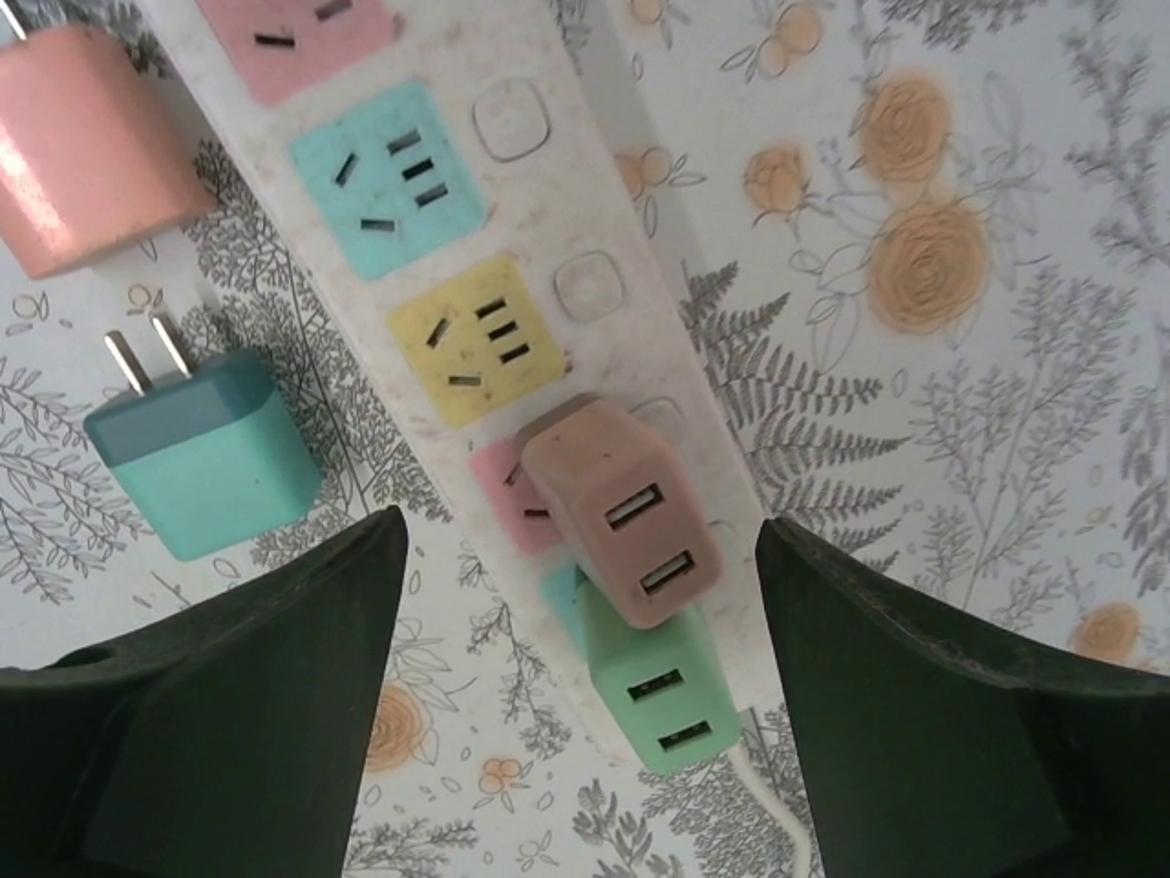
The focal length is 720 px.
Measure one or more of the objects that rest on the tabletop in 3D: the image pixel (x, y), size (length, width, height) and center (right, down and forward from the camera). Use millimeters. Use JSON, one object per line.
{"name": "teal plug adapter", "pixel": [212, 458], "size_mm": [59, 43, 27], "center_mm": [-101, -4, 192]}

